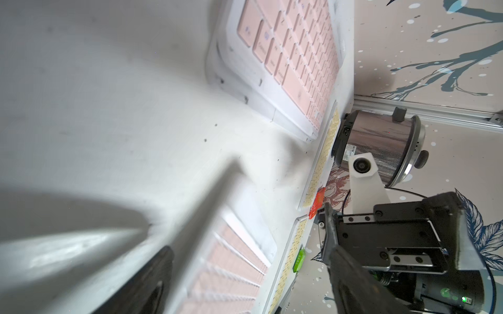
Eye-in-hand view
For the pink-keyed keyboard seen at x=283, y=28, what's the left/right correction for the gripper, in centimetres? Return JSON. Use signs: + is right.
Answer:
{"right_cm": 2.4}
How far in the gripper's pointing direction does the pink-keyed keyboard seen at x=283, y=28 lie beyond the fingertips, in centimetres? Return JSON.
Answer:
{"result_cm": 8.8}
